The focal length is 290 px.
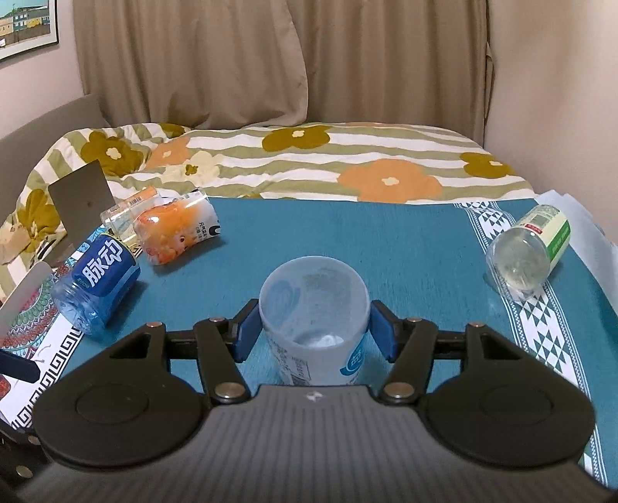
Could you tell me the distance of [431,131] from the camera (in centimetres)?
110.0

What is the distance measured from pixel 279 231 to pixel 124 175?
1.025 m

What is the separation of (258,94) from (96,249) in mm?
1219

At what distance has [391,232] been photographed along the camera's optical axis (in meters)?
0.301

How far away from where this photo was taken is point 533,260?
0.191 metres

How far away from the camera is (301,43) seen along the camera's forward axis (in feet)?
3.421

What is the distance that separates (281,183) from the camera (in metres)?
0.793

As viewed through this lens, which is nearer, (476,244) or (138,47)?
(476,244)

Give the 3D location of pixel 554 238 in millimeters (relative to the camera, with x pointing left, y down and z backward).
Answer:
(-214, -2, -189)

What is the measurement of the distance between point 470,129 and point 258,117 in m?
1.043

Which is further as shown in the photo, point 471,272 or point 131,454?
point 471,272

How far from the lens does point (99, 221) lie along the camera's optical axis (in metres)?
0.654

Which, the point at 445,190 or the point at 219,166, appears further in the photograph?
the point at 219,166

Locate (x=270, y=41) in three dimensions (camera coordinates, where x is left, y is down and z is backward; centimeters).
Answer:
(18.4, -86.0, -102.4)

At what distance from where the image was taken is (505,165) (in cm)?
78.7

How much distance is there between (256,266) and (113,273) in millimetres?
138

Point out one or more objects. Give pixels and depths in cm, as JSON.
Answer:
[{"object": "green label", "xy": [529, 252], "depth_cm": 19.2}, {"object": "flowered bedspread", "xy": [309, 163], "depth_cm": 87.2}, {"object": "translucent white cup", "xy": [314, 321], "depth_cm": 15.6}]

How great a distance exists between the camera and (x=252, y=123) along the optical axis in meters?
1.325
